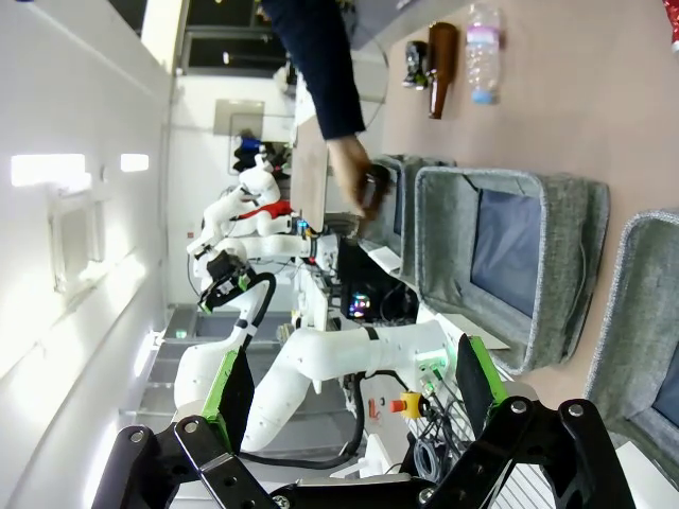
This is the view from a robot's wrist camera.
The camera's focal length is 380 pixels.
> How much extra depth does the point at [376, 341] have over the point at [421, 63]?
The gap is 0.17 m.
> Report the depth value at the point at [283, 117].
Roughly 5.35 m.
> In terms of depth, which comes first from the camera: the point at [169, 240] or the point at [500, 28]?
Closer: the point at [500, 28]
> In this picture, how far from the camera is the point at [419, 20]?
Its depth is about 2.27 m.
